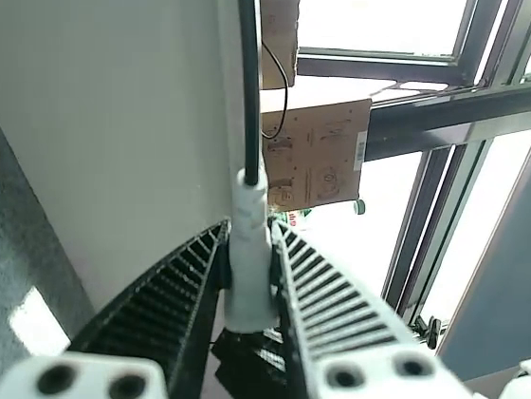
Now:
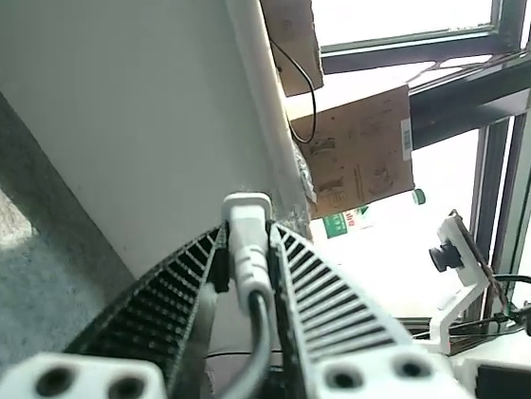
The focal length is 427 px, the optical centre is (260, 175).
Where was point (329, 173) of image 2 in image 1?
[281, 171]
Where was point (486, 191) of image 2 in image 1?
[418, 210]
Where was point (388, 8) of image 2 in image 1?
[361, 21]
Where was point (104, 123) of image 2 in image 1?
[62, 83]
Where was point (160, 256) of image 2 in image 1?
[98, 231]
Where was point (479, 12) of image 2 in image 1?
[442, 43]
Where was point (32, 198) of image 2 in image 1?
out of view
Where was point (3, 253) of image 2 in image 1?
out of view
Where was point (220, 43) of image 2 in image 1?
[201, 22]
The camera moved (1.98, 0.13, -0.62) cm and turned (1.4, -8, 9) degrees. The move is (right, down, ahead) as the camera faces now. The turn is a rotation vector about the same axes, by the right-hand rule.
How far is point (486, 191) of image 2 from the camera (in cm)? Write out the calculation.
Same point in image 1: (418, 210)
Lens distortion: small
Corrected for the turn = (418, 210) rotated by (-1.4, 8, -9) degrees = (495, 191)
Disparity in x = 495 − 486 = 9 px, too small to triangulate
Depth ≈ 105.2 cm
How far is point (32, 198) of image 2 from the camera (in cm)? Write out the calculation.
Same point in image 1: out of view, so can't triangulate
Depth ≈ 42.3 cm
